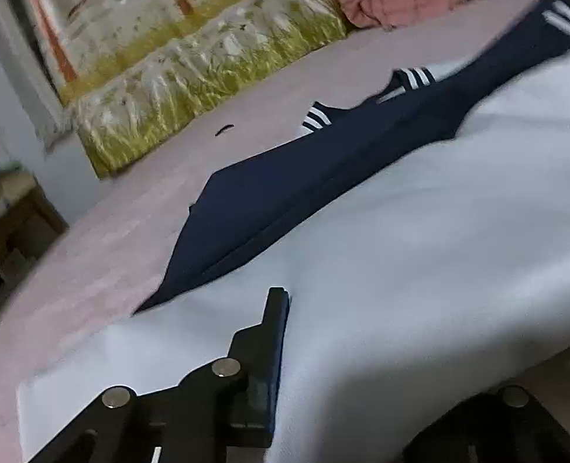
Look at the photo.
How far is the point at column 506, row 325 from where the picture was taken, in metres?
The z-distance from the camera to the point at column 506, row 325 is 0.073 metres.
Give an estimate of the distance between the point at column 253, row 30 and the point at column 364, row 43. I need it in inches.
The real-world distance between the point at column 253, row 30 and the point at column 364, row 43 is approximately 19.8 inches.
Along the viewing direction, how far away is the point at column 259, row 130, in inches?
The point at column 259, row 130 sits 25.1 inches from the camera.
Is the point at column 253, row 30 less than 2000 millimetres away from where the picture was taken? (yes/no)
yes
